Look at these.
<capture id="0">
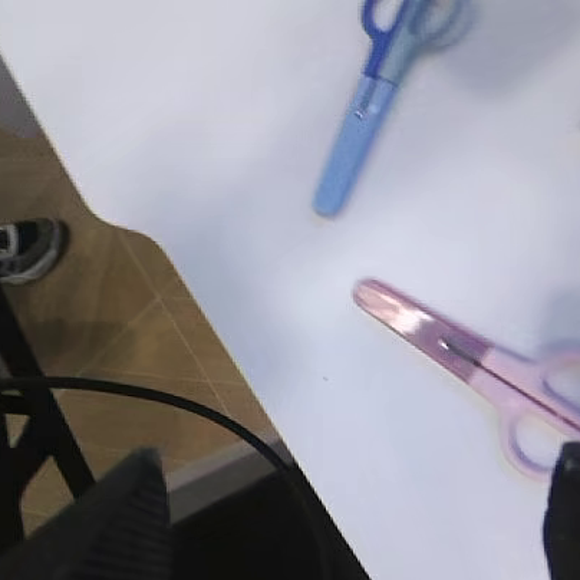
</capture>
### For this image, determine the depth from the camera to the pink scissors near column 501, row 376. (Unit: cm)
28.2

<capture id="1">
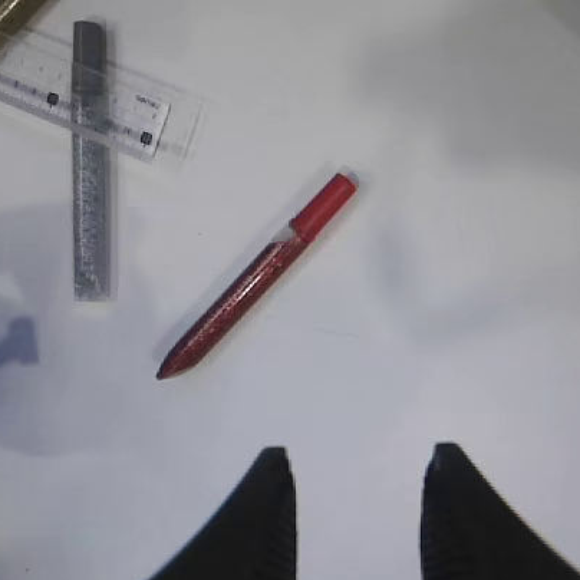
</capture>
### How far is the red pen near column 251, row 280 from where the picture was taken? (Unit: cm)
32.5

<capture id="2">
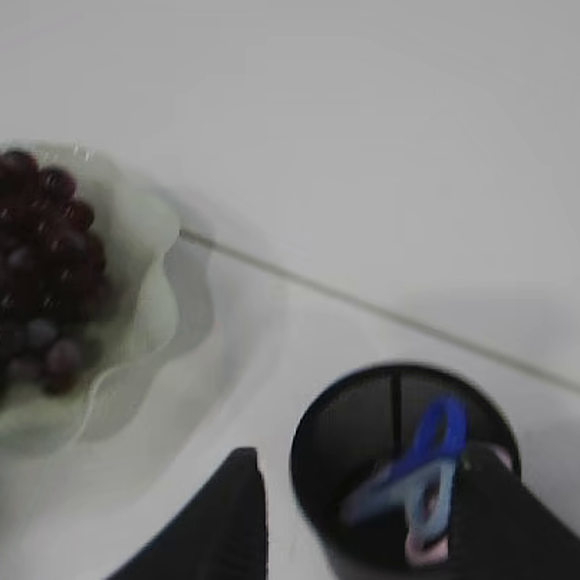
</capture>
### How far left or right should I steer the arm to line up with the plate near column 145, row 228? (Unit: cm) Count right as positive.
-11.4

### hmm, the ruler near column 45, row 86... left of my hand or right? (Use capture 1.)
left

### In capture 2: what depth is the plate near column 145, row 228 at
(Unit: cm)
40.4

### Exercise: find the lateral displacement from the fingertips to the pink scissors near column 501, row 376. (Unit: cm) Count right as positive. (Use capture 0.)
6.2

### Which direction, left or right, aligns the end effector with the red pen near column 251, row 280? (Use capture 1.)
left

